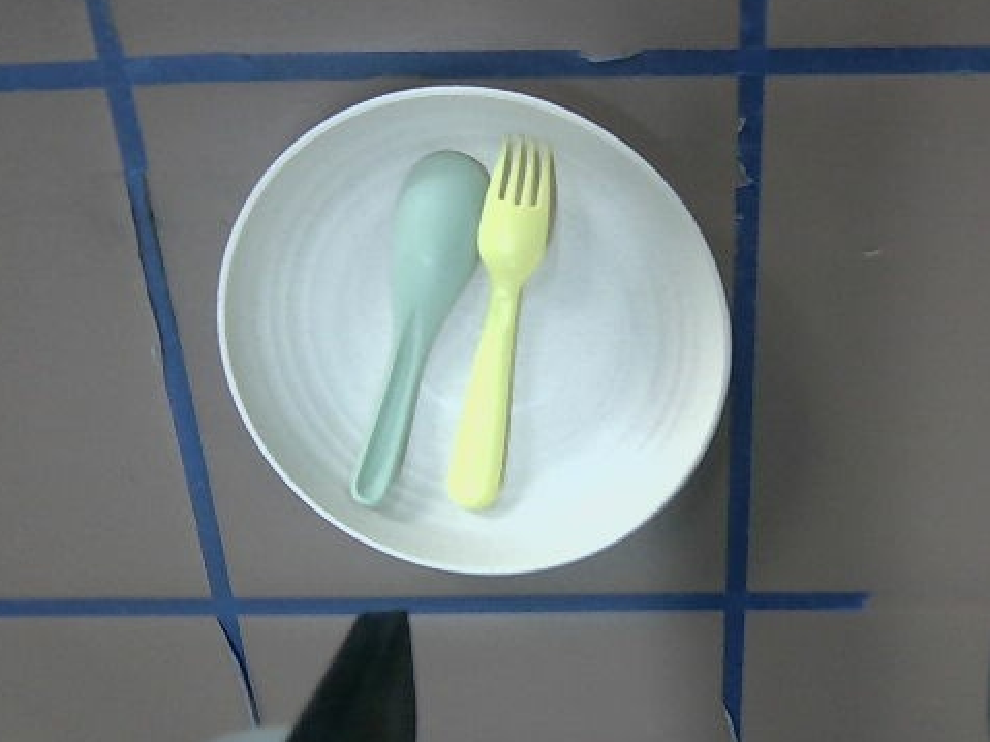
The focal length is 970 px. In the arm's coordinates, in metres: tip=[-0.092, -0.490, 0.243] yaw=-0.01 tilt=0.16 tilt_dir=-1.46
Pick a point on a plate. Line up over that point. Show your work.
Plate: at (621, 379)
Spot straight below the gripper: (660, 275)
Offset right in the image ≈ -0.017 m
Offset up in the image ≈ -0.045 m
Image right, in the arm's axes = (cos(yaw), sin(yaw)) = (cos(-0.01), sin(-0.01)) = (1.000, -0.010)
Image up, in the arm's axes = (-sin(yaw), cos(yaw)) = (0.010, 1.000)
Move = offset right · image right + offset up · image up = -0.017 · (1.000, -0.010) + (-0.045) · (0.010, 1.000) = (-0.017, -0.045) m
New position = tip + move = (-0.092, -0.490) + (-0.017, -0.045) = (-0.109, -0.535) m
Distance to move = √((-0.017)² + (-0.045)²) = 0.048 m
Lined up to begin with (within 0.02 m)? 0.048 ≥ 0.02, so no
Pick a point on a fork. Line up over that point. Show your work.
Fork: at (511, 238)
Spot straight below the gripper: (660, 275)
Offset right in the image ≈ -0.056 m
Offset up in the image ≈ 0.018 m
Image right, in the arm's axes = (cos(yaw), sin(yaw)) = (cos(-0.01), sin(-0.01)) = (1.000, -0.010)
Image up, in the arm's axes = (-sin(yaw), cos(yaw)) = (0.010, 1.000)
Move = offset right · image right + offset up · image up = -0.056 · (1.000, -0.010) + 0.018 · (0.010, 1.000) = (-0.056, 0.019) m
New position = tip + move = (-0.092, -0.490) + (-0.056, 0.019) = (-0.148, -0.471) m
Distance to move = √((-0.056)² + 0.019²) = 0.059 m
Lined up to begin with (within 0.02 m)? 0.059 ≥ 0.02, so no
